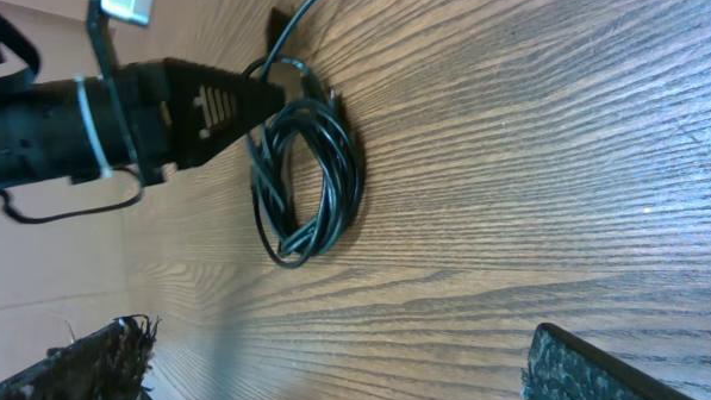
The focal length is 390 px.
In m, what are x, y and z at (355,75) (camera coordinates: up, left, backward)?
(0.079, 0.000, -0.246)

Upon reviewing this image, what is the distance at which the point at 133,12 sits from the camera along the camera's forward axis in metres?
0.206

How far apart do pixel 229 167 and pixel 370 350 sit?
0.809 feet

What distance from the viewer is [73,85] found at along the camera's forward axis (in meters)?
0.212

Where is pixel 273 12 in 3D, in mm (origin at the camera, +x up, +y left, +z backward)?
(157, 69, -319)

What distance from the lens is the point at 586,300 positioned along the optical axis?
150 mm

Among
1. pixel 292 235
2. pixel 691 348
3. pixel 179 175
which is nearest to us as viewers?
pixel 691 348

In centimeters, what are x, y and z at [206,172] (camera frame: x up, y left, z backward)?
(3.3, 17.5, -45.0)

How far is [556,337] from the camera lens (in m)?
0.085

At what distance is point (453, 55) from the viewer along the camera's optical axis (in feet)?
0.625

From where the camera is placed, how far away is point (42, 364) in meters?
0.067

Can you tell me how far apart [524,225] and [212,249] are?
37.1 cm

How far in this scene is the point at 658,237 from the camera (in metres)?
0.133

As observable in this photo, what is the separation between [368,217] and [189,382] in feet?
1.505

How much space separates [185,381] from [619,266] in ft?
1.955

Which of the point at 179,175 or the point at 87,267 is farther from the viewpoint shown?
the point at 87,267

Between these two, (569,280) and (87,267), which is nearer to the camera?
(569,280)

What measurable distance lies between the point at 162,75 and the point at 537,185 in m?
0.199

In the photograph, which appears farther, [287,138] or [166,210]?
[166,210]

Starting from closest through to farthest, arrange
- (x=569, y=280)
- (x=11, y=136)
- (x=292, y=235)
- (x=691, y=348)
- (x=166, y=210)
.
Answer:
(x=691, y=348)
(x=569, y=280)
(x=11, y=136)
(x=292, y=235)
(x=166, y=210)

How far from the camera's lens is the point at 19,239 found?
765mm

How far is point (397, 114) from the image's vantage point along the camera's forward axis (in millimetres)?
220

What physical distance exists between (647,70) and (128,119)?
23.5 cm
